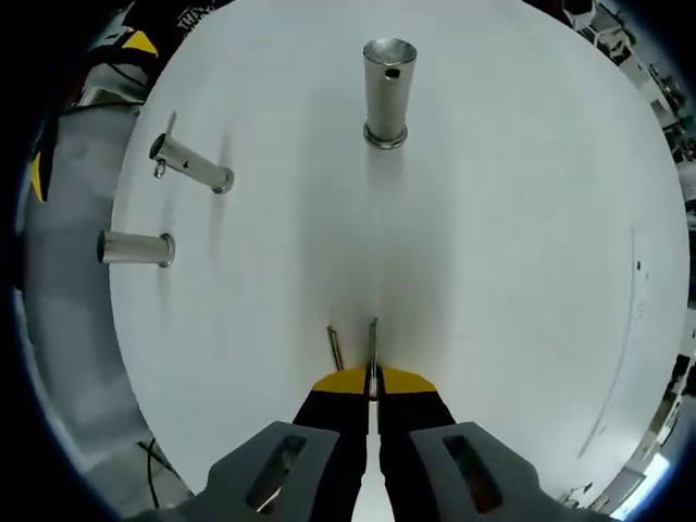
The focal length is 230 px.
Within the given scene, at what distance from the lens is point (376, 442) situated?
0.12m

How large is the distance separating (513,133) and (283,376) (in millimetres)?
222

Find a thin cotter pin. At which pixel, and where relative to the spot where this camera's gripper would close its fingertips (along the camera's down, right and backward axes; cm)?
[373, 345], offset (-1.8, 0.1, 0.5)

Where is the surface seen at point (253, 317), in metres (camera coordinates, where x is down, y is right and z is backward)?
(0.031, -0.066, -0.124)

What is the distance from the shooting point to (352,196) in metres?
0.12

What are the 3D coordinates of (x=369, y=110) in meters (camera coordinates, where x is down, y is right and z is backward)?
(-0.076, 0.003, -0.094)

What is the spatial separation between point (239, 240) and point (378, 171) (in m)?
0.09

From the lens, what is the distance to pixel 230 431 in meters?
0.13

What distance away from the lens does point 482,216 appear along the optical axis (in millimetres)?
117

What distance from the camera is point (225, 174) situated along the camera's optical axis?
120 mm

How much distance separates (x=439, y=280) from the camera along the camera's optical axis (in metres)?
0.12

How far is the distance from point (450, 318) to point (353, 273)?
59mm

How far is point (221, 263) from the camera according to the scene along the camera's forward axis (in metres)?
0.12

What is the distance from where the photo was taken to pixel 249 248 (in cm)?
12.4

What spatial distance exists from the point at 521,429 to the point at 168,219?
0.33 metres
